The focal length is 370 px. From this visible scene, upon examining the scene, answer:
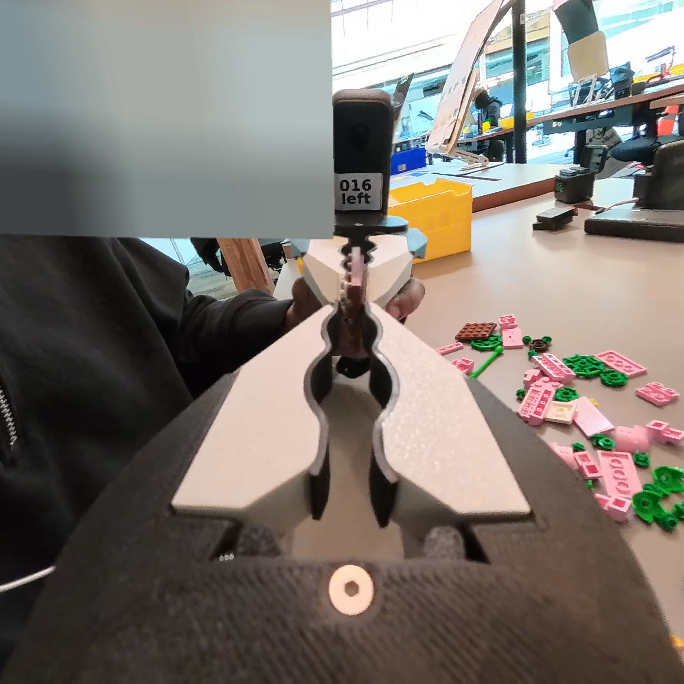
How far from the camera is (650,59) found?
14.251ft

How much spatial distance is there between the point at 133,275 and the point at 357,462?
256mm

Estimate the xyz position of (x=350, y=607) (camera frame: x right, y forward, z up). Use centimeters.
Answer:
(0.1, 5.4, -3.9)

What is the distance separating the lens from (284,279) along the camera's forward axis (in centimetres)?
70.5

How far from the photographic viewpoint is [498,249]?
0.569m

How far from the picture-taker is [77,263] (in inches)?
10.47

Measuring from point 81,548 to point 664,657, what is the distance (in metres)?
0.085

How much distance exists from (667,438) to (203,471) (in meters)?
0.252

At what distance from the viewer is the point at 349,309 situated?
0.143 metres

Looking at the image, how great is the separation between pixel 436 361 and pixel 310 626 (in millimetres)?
68

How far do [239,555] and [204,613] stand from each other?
11 millimetres

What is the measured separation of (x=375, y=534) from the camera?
0.207 metres

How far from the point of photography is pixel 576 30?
2194 millimetres

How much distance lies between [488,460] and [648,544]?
16.3cm

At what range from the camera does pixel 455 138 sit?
113.9 centimetres

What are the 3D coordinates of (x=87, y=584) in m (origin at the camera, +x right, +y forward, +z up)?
(-0.037, 0.055, -0.036)

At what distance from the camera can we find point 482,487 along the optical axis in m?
0.067

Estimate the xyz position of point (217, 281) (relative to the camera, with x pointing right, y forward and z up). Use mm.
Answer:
(-1362, 4042, 674)
